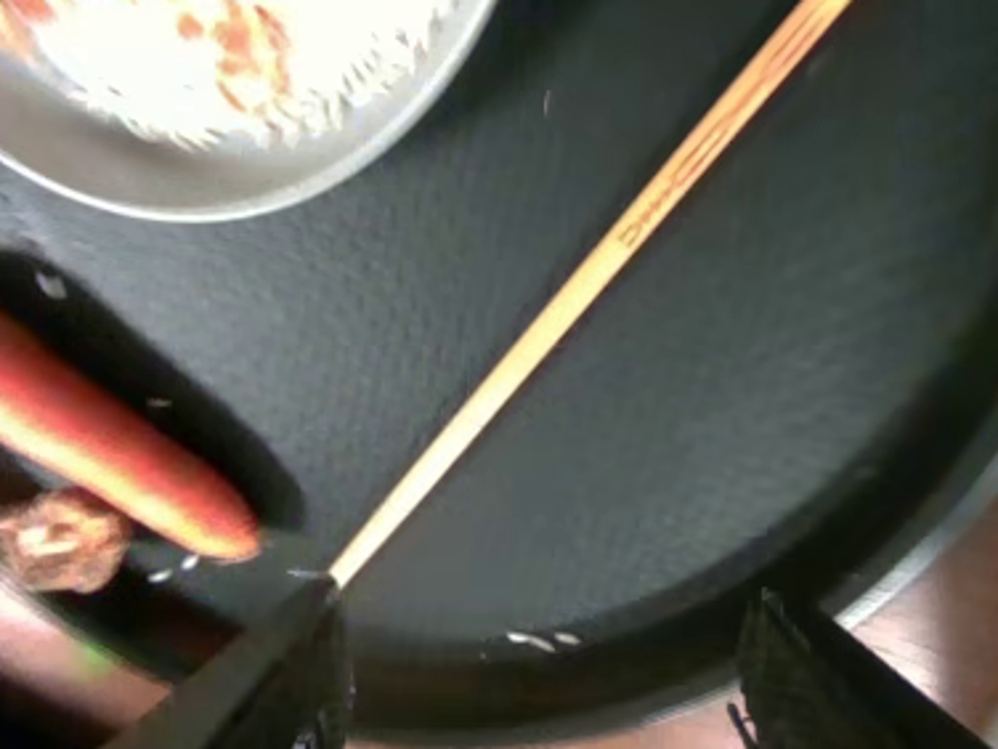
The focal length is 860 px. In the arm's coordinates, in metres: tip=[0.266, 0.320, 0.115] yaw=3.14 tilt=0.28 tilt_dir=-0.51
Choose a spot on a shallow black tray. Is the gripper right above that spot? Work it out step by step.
Shallow black tray: at (794, 391)
Spot straight below the gripper: (672, 319)
Error right in the image ≈ 0.029 m
Error up in the image ≈ -0.016 m
Image right, in the arm's axes = (cos(yaw), sin(yaw)) = (cos(3.14), sin(3.14)) = (-1.000, 0.002)
Image up, in the arm's axes = (-sin(yaw), cos(yaw)) = (-0.002, -1.000)
Move = error right * image right + error up * image up = 0.029 * (-1.000, 0.002) + (-0.016) * (-0.002, -1.000) = (-0.029, 0.016) m
Goal = tip + move = (0.266, 0.320) + (-0.029, 0.016) = (0.237, 0.336) m
Length of the move = sqrt((-0.029)^2 + 0.016^2) = 0.033 m
Lined up (within 0.02 m)? 0.033 >= 0.02, so no
